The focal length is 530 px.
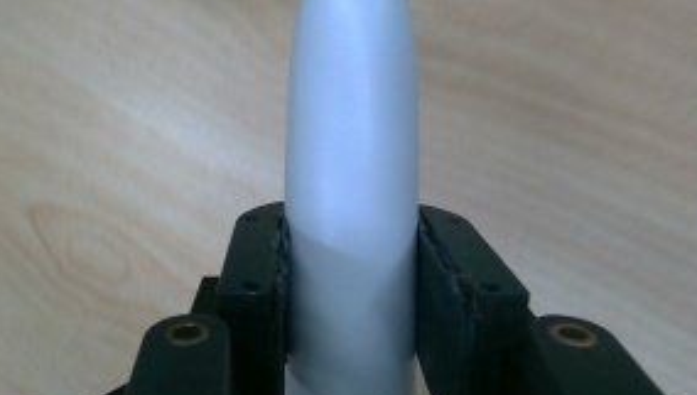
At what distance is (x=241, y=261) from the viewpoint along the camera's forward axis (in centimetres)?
8.3

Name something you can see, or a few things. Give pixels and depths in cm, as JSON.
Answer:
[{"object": "toothbrush handle", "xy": [349, 165], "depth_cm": 9.3}]

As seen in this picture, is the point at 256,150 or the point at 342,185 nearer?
the point at 342,185

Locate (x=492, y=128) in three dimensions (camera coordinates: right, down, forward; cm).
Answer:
(4.5, -2.2, 17.4)

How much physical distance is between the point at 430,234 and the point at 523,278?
0.238 ft

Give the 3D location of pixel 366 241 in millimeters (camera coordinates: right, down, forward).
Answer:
(3, 8, 92)

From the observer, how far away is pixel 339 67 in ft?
0.31

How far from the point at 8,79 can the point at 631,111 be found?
21.9 cm

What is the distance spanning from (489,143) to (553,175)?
0.83 inches

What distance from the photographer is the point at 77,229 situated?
0.17m

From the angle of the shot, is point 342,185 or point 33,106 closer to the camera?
point 342,185

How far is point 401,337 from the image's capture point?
94 millimetres

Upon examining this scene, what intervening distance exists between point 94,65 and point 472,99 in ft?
0.45

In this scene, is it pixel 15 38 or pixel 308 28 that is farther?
pixel 15 38

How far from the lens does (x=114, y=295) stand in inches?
6.47

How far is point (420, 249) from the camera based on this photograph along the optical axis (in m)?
0.10

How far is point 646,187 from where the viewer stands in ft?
0.54

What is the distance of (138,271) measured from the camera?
16.6 cm
